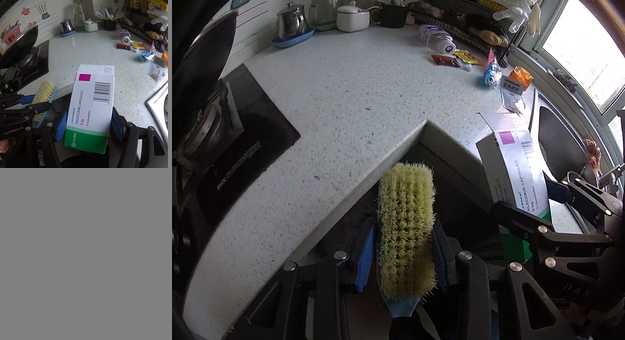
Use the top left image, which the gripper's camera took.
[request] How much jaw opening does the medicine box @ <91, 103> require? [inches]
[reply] Maybe 2.2 in.
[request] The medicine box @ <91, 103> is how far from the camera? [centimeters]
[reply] Somewhere near 9.8 cm.
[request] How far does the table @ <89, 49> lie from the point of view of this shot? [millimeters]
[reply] 320 mm.
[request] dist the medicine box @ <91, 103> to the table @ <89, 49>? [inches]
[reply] That's roughly 11.7 in.
